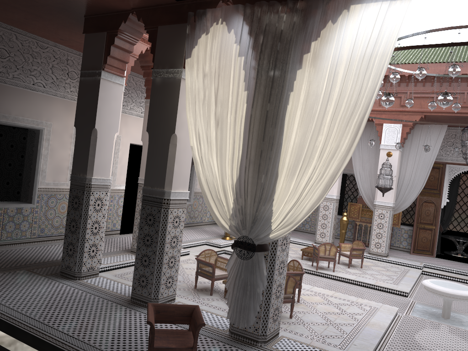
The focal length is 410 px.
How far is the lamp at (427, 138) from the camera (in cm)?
476.8
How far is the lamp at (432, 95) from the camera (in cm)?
406.8
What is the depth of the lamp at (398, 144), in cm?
483.8
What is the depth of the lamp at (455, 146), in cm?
464.2
